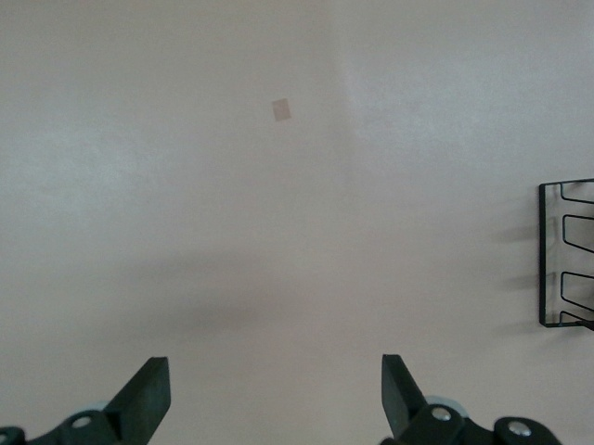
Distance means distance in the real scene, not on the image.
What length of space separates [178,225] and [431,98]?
430 millimetres

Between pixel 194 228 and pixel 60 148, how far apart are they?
243mm

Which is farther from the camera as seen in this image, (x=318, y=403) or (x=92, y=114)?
(x=318, y=403)

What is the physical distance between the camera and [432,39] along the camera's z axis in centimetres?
51.8

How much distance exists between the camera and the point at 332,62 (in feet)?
1.731

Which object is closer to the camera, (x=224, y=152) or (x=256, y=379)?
(x=224, y=152)

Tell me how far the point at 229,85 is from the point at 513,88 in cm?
41.9

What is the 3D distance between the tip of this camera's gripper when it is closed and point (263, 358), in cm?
45.4

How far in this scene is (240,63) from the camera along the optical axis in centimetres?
53.2

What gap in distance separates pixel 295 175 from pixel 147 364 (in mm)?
431

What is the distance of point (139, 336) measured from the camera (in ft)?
1.941

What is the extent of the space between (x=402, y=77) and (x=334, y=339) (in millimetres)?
417

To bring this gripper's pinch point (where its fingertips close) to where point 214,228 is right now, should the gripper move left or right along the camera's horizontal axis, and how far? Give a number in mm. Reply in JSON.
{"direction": "left", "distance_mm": 123}

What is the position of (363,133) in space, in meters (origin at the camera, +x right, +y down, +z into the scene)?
(0.095, -0.140, 0.539)

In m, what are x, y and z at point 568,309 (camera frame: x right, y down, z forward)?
(0.422, 0.130, 0.559)

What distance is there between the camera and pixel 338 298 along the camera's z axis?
57.1cm

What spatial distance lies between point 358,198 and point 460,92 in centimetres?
21.6

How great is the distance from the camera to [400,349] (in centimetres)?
57.8

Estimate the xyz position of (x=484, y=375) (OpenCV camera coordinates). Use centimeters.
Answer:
(29.9, 24.1, 57.8)

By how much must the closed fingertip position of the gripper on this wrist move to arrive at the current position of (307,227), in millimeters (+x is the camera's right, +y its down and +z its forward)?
(22, -61, 395)

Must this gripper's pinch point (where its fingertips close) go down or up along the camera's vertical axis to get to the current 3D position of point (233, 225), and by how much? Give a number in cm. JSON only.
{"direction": "up", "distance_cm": 6.3}

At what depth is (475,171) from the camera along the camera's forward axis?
54.0cm

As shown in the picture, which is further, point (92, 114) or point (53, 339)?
point (53, 339)

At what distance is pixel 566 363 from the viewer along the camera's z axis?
57.1 cm

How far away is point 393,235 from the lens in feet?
1.823
